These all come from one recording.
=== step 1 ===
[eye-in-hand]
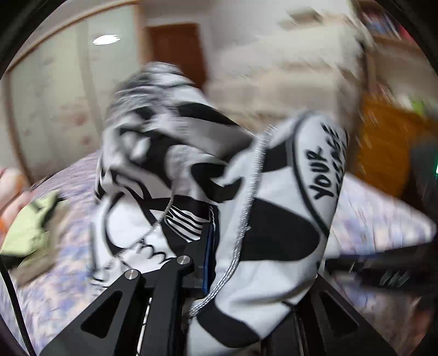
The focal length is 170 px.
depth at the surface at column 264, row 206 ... 7.3 centimeters.
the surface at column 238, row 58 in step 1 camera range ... 118.3 centimeters.
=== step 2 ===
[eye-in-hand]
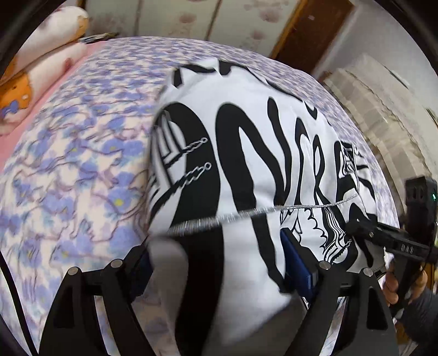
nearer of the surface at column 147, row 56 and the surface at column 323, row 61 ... The surface at column 147, row 56.
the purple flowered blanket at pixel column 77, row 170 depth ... 22.0 centimeters.
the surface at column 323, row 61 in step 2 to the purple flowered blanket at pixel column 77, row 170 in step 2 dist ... 302.6 centimeters.
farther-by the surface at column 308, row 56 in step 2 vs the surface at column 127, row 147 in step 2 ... 137.3 centimeters.
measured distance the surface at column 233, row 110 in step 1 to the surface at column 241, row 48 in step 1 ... 64.1 centimeters.
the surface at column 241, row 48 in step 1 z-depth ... 113.6 centimeters.
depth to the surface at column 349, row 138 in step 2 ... 59.8 centimeters.
